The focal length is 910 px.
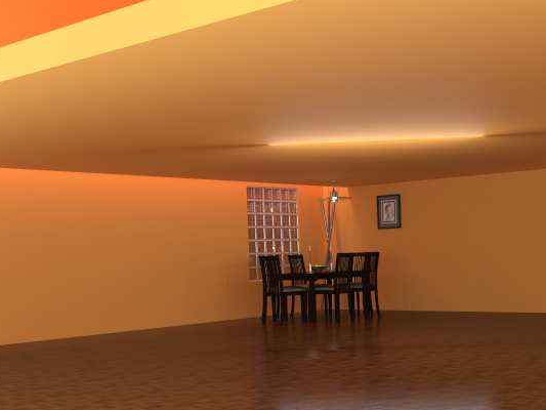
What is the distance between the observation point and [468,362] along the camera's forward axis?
6.41 meters

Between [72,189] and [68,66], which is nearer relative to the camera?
[68,66]

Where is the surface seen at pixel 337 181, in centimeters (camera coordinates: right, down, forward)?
(82, -29, 1182)

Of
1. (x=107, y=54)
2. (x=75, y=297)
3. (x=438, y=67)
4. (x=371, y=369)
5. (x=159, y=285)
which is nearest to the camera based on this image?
(x=107, y=54)

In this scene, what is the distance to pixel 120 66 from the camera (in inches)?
170

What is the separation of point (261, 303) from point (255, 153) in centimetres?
417

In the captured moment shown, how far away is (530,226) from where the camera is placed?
36.7 feet

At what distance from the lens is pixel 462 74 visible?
493 cm

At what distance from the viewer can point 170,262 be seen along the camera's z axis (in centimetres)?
1071

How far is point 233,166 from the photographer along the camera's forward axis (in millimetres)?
9280

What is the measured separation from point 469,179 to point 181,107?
688cm

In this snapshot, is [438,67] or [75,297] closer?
[438,67]

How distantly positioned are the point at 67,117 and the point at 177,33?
7.16 feet

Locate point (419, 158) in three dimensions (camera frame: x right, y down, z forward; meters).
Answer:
(1.45, -0.46, 9.24)

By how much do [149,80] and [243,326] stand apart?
5.98 metres

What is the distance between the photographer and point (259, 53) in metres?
4.21

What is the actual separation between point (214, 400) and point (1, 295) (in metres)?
4.55

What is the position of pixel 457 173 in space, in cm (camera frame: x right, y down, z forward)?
(224, -37, 1130)

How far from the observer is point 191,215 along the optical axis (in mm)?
11032

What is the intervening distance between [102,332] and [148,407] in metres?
5.18

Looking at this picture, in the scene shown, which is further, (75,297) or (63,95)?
(75,297)

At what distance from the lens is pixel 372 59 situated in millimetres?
4457

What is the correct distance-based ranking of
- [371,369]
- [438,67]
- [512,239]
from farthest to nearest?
[512,239], [371,369], [438,67]
